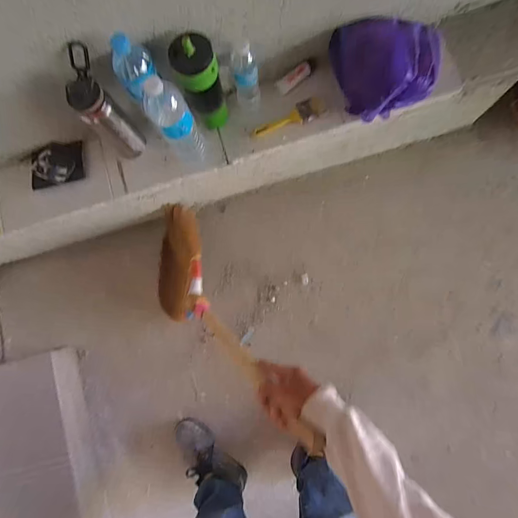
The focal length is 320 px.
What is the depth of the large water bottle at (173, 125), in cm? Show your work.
Edges: (145, 80), (203, 160)
Actual size parallel to the image plane ≈ 21.0 cm
Size in the image = √((203 − 145)² + (160 − 80)²) = 99 px
Distance = focal length × actual size ÷ size in the image = 320 × 21.0 ÷ 99 = 67.9 cm
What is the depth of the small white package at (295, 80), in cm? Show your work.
Edges: (277, 90), (310, 65)
Actual size parallel to the image plane ≈ 10.1 cm
Size in the image = √((310 − 277)² + (90 − 65)²) = 41 px
Distance = focal length × actual size ÷ size in the image = 320 × 10.1 ÷ 41 = 78.8 cm
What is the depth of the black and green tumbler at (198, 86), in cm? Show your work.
Edges: (182, 33), (219, 128)
Actual size parallel to the image plane ≈ 21.9 cm
Size in the image = √((219 − 182)² + (128 − 33)²) = 102 px
Distance = focal length × actual size ÷ size in the image = 320 × 21.9 ÷ 102 = 68.7 cm
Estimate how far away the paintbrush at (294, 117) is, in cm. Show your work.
Edges: (253, 132), (323, 104)
Actual size parallel to the image plane ≈ 18.2 cm
Size in the image = √((323 − 253)² + (132 − 104)²) = 75 px
Distance = focal length × actual size ÷ size in the image = 320 × 18.2 ÷ 75 = 77.7 cm
